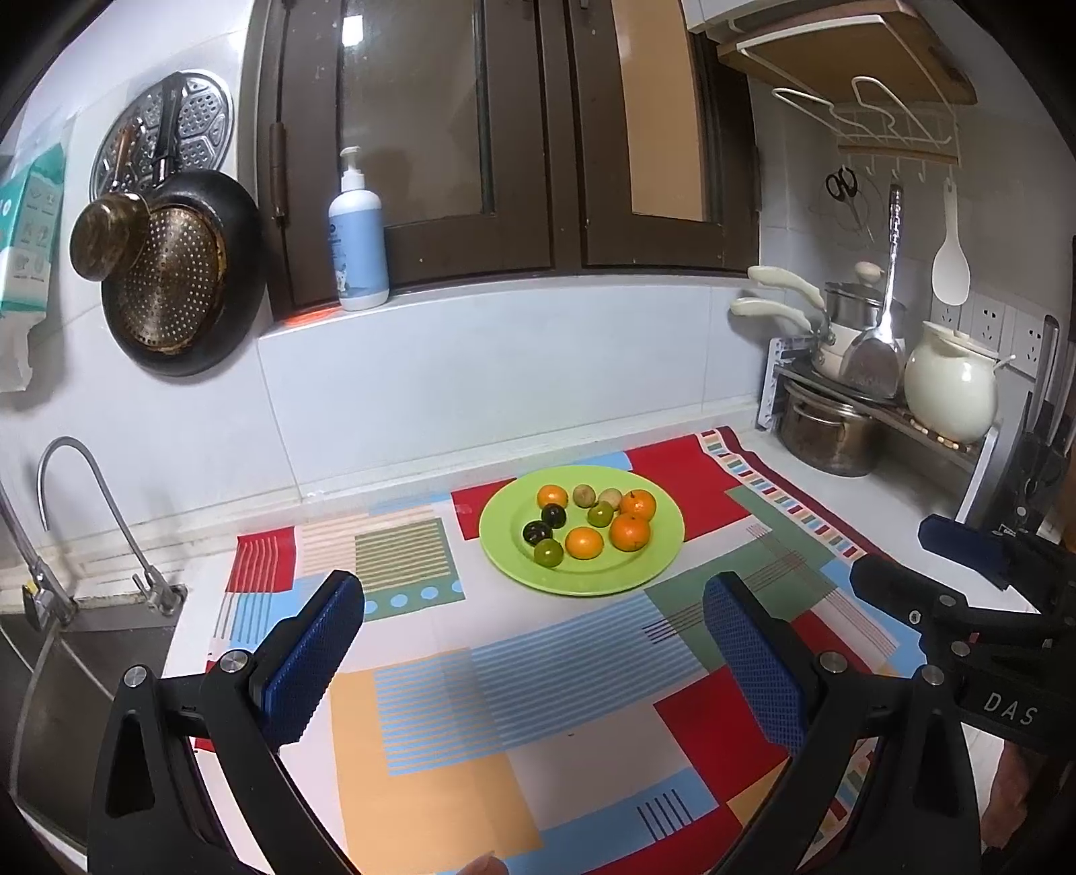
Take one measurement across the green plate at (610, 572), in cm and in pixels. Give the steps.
Actual size ≈ 21.7 cm
Opposite edges: (479, 530), (684, 530)
Size in the image = 684 - 479 = 205 px
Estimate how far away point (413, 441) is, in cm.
47.9
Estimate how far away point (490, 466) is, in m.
0.51
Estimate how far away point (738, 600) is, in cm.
9.0
